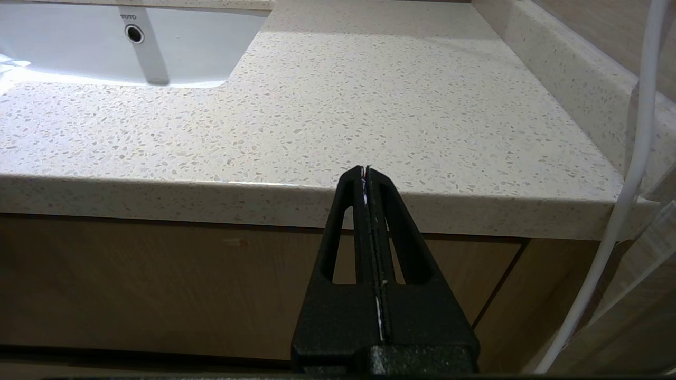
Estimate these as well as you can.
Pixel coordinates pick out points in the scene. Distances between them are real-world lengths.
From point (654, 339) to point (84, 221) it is 0.47 m.
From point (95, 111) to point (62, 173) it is 0.08 m.
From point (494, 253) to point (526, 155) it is 0.09 m.
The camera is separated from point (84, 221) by 0.26 m.
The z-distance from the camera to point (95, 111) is 0.28 m.
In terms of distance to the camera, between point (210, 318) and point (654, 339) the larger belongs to point (210, 318).
